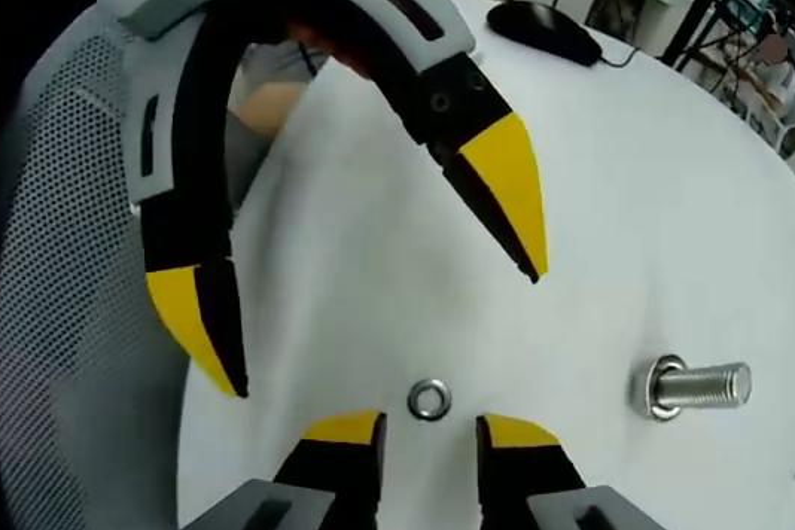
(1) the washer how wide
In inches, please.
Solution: Approximately 0.8 inches
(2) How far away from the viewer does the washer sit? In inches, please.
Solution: Approximately 5.2 inches
